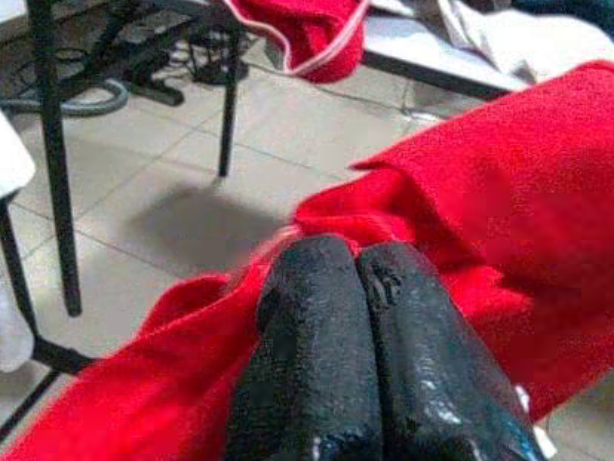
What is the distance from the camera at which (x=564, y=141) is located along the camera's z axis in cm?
10.5

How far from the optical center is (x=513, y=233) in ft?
0.358

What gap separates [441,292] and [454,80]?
535 millimetres

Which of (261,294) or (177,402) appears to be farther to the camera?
(177,402)

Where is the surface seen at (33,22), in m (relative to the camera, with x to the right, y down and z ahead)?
(-0.371, -0.281, 0.797)

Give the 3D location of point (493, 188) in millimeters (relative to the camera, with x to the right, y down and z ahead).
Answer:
(33, -7, 108)

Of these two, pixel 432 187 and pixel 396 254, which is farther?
pixel 432 187

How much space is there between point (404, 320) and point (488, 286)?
0.145 feet

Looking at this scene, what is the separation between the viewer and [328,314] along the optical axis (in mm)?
68

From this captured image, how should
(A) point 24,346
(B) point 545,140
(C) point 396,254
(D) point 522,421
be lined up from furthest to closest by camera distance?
(A) point 24,346
(B) point 545,140
(C) point 396,254
(D) point 522,421

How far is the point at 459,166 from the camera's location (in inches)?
4.26

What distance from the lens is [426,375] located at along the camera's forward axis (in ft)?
0.205

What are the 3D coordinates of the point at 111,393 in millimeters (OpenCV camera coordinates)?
(-37, 31, 115)

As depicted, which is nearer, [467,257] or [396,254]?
[396,254]

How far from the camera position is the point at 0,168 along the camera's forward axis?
59.9 cm

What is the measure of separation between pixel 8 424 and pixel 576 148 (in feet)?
3.452

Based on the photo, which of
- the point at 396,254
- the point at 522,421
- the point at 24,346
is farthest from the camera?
the point at 24,346

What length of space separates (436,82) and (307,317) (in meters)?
0.553

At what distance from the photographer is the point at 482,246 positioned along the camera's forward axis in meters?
0.109

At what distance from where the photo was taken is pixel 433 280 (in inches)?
3.17

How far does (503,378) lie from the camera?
6.8 cm

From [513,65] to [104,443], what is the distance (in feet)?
1.837

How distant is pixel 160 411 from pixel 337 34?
50.2cm
